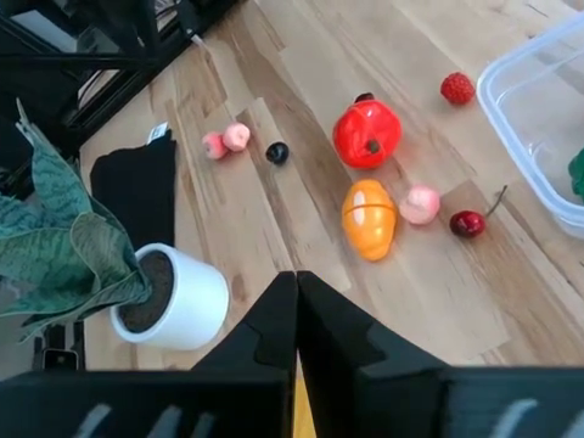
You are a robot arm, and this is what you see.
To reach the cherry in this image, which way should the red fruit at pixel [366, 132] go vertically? Down.
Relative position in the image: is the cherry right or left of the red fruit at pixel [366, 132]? Right.
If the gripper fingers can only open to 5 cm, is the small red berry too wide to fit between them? No.
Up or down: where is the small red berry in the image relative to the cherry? Up.
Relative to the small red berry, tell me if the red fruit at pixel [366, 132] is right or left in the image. Left.
